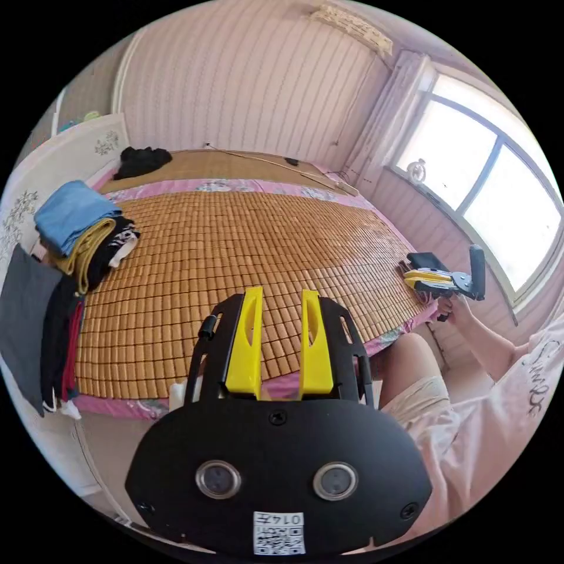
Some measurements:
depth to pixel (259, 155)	138.3cm
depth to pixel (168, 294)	40.1cm
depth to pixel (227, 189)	80.9cm
